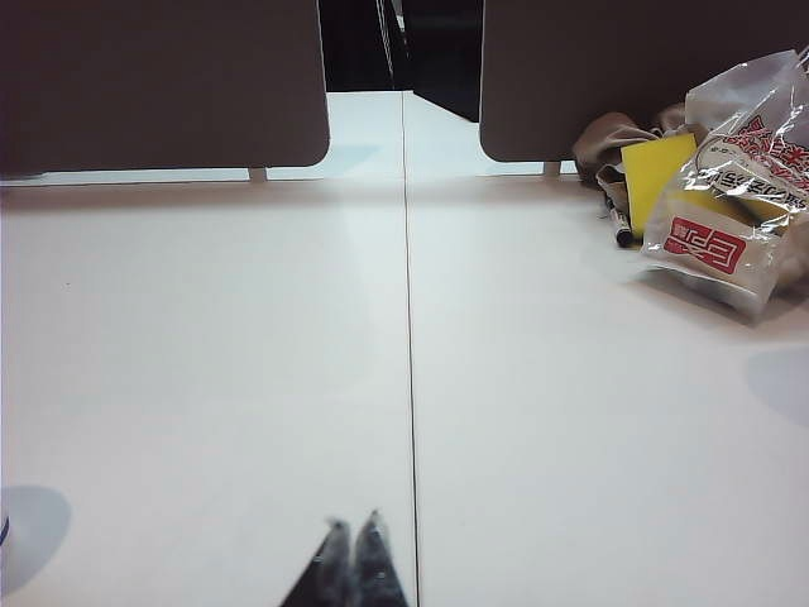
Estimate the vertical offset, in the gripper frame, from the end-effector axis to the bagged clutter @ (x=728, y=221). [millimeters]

Down: 97 mm.

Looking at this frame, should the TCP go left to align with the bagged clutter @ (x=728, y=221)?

No.

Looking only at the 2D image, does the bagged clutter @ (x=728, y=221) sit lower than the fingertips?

No.

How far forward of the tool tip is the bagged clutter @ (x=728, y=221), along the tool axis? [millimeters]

Approximately 352 mm.

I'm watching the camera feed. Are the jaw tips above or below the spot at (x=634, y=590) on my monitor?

Above.

